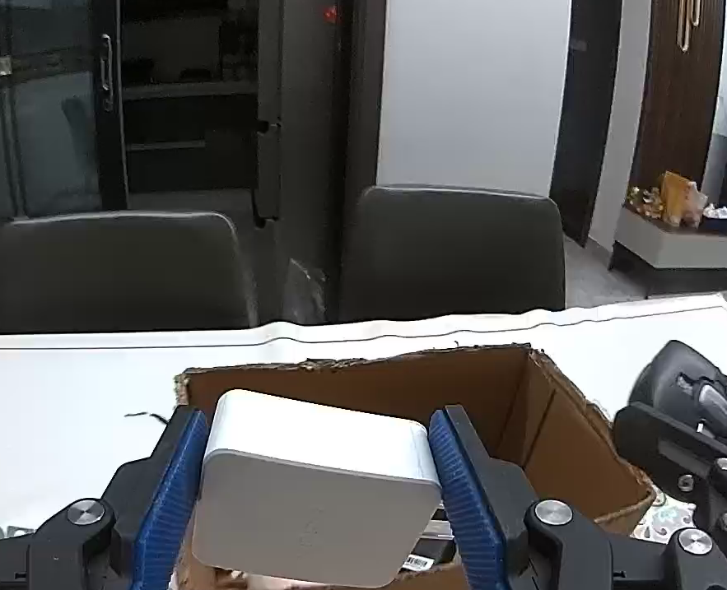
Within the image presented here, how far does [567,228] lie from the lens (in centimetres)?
319.1

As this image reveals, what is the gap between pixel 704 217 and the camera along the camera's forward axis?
2392mm

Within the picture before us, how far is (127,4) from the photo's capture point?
2.591 metres

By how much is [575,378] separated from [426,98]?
39.52 inches

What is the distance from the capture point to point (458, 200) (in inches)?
31.98

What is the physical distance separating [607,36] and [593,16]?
20.7 centimetres

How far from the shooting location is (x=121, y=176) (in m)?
1.323

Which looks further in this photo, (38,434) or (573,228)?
(573,228)

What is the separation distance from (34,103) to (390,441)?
1.530m

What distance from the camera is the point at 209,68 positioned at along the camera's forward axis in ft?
9.648

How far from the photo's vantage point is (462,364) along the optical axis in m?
0.321

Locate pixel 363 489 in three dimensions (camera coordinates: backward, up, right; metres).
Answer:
(-0.096, -0.039, 0.000)

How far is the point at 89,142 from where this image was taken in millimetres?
1262

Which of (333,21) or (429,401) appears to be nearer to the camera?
(429,401)

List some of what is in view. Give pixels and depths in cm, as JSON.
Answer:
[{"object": "open cardboard box", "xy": [563, 412], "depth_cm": 29.9}, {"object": "white rectangular charger", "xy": [316, 494], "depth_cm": 9.6}]

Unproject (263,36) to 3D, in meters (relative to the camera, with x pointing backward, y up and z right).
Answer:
(-1.372, 0.785, -0.289)

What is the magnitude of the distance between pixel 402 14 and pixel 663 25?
1.887m

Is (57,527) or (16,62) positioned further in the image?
(16,62)
